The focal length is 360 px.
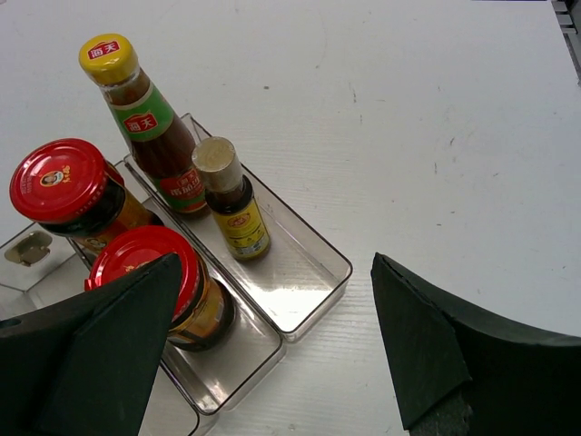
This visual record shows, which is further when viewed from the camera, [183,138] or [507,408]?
[183,138]

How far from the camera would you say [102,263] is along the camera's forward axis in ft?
0.701

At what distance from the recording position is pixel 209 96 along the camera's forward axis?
45.0 cm

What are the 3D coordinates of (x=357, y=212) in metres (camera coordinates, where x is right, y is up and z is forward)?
(0.069, 0.012, 0.373)

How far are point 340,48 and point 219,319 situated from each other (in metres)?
0.387

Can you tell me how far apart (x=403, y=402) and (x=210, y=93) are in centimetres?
43.1

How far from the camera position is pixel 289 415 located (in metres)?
0.296

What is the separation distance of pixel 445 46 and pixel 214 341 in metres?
0.463

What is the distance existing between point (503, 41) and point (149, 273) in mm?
550

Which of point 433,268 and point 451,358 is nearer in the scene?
point 451,358

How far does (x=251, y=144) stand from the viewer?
41.6 cm

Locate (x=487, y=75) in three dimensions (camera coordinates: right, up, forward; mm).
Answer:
(250, 187, 446)

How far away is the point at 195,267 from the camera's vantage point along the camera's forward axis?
213 millimetres

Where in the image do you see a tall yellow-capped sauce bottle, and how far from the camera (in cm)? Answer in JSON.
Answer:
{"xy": [145, 123], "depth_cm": 25.1}

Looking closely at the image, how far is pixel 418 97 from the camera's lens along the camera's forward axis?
0.435m

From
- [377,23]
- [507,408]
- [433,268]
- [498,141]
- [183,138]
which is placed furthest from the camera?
[377,23]

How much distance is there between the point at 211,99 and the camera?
44.8cm

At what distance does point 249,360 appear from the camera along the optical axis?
31.5 centimetres

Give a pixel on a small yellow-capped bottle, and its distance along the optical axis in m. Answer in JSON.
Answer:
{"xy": [229, 198], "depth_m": 0.251}
